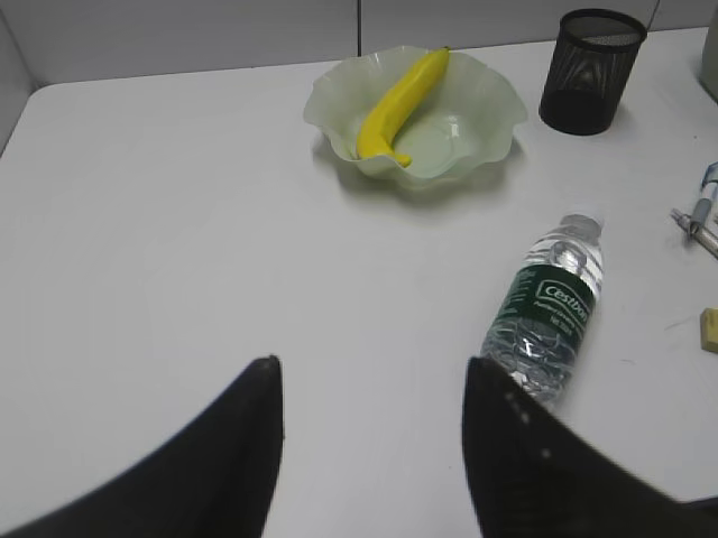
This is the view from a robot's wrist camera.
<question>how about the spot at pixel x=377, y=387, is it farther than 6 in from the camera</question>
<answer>Yes.</answer>
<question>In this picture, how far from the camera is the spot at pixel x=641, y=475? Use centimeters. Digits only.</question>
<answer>34.8</answer>
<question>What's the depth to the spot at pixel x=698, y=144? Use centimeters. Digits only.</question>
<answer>57.9</answer>
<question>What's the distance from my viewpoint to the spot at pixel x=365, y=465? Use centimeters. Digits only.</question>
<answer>35.3</answer>
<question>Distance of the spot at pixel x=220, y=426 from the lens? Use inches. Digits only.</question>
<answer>3.4</answer>
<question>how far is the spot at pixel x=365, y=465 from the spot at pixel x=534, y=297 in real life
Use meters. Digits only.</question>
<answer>0.158</answer>
